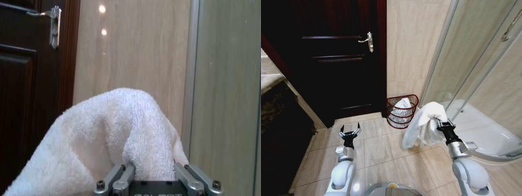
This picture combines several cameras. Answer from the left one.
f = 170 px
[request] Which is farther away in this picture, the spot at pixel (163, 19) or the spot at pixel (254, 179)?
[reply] The spot at pixel (163, 19)
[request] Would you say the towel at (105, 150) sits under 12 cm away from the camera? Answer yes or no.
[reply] No
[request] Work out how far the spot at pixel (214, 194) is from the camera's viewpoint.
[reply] 12 cm
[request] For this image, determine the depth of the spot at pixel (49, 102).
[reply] 83 cm
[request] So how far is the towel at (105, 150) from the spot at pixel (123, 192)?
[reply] 6 cm
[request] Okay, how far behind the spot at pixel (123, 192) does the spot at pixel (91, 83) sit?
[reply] 64 cm
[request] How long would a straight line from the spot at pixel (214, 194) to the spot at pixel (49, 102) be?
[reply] 83 cm
